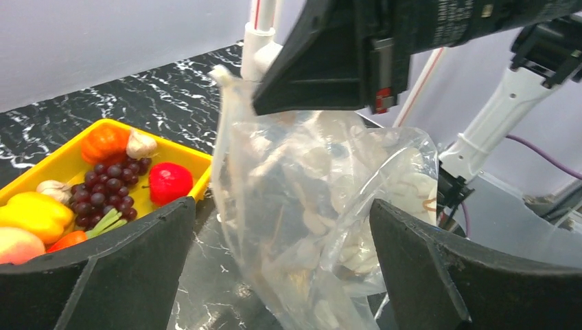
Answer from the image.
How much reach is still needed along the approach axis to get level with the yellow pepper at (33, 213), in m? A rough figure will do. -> I'd say 0.12 m.
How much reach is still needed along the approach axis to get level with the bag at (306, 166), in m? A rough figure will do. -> I'd say 0.06 m.
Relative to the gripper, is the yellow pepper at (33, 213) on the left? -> Yes.
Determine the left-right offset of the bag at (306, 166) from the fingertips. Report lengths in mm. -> I'd say 17 mm to the right.
